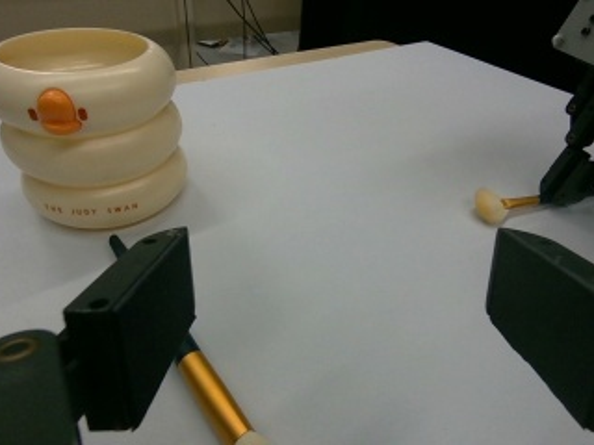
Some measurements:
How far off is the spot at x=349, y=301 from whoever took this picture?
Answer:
about 22.7 cm
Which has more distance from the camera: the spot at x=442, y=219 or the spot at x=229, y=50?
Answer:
the spot at x=229, y=50
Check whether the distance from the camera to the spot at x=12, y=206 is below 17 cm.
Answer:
no
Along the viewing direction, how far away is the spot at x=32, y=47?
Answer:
about 24.6 cm
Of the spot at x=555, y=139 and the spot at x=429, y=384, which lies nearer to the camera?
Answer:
the spot at x=429, y=384
